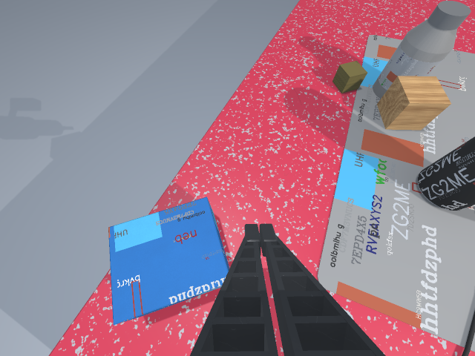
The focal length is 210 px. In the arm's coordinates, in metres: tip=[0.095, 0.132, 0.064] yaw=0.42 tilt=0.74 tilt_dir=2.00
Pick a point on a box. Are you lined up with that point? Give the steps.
Box: pixel (165, 259)
Spot straight below the gripper: (251, 255)
Error right in the image ≈ -0.068 m
Error up in the image ≈ -0.008 m
Image right, in the arm's axes = (cos(yaw), sin(yaw)) = (cos(0.42), sin(0.42)) = (0.913, 0.408)
Image up, in the arm's axes = (-sin(yaw), cos(yaw)) = (-0.408, 0.913)
Move = error right × image right + error up × image up = -0.068 × (0.913, 0.408) + (-0.008) × (-0.408, 0.913) = (-0.059, -0.035) m
Target = tip + move = (0.095, 0.132) + (-0.059, -0.035) = (0.036, 0.097) m
Distance to move = √((-0.059)² + (-0.035)²) = 0.069 m
Lined up (within 0.02 m)? 0.069 ≥ 0.02, so no
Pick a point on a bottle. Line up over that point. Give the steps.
Bottle: pixel (424, 45)
Spot straight below the gripper: (251, 255)
Error right in the image ≈ 0.196 m
Error up in the image ≈ 0.208 m
Image right, in the arm's axes = (cos(yaw), sin(yaw)) = (cos(0.42), sin(0.42)) = (0.913, 0.408)
Image up, in the arm's axes = (-sin(yaw), cos(yaw)) = (-0.408, 0.913)
Move = error right × image right + error up × image up = 0.196 × (0.913, 0.408) + 0.208 × (-0.408, 0.913) = (0.094, 0.270) m
Target = tip + move = (0.095, 0.132) + (0.094, 0.270) = (0.189, 0.402) m
Distance to move = √(0.094² + 0.270²) = 0.286 m
Lined up before the move (within 0.02 m)? 0.286 ≥ 0.02, so no
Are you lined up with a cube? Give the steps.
Cube: pixel (412, 102)
Spot straight below the gripper: (251, 255)
Error right in the image ≈ 0.184 m
Error up in the image ≈ 0.154 m
Image right, in the arm's axes = (cos(yaw), sin(yaw)) = (cos(0.42), sin(0.42)) = (0.913, 0.408)
Image up, in the arm's axes = (-sin(yaw), cos(yaw)) = (-0.408, 0.913)
Move = error right × image right + error up × image up = 0.184 × (0.913, 0.408) + 0.154 × (-0.408, 0.913) = (0.105, 0.216) m
Target = tip + move = (0.095, 0.132) + (0.105, 0.216) = (0.200, 0.348) m
Distance to move = √(0.105² + 0.216²) = 0.240 m
Lined up (within 0.02 m)? 0.240 ≥ 0.02, so no
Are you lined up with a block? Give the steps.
Block: pixel (349, 76)
Spot straight below the gripper: (251, 255)
Error right in the image ≈ 0.139 m
Error up in the image ≈ 0.224 m
Image right, in the arm's axes = (cos(yaw), sin(yaw)) = (cos(0.42), sin(0.42)) = (0.913, 0.408)
Image up, in the arm's axes = (-sin(yaw), cos(yaw)) = (-0.408, 0.913)
Move = error right × image right + error up × image up = 0.139 × (0.913, 0.408) + 0.224 × (-0.408, 0.913) = (0.036, 0.261) m
Target = tip + move = (0.095, 0.132) + (0.036, 0.261) = (0.131, 0.393) m
Distance to move = √(0.036² + 0.261²) = 0.263 m
Lined up (within 0.02 m)? 0.263 ≥ 0.02, so no
